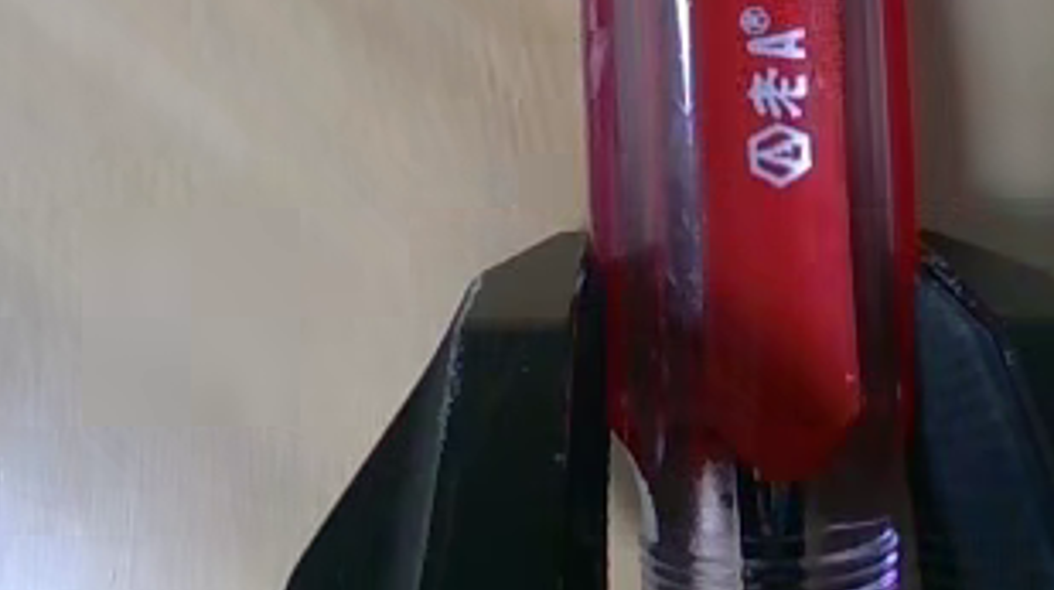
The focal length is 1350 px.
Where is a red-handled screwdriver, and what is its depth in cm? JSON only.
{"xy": [738, 86], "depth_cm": 8.8}
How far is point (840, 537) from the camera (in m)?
0.09
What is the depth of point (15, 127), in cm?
11.1
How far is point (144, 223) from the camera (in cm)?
11.0
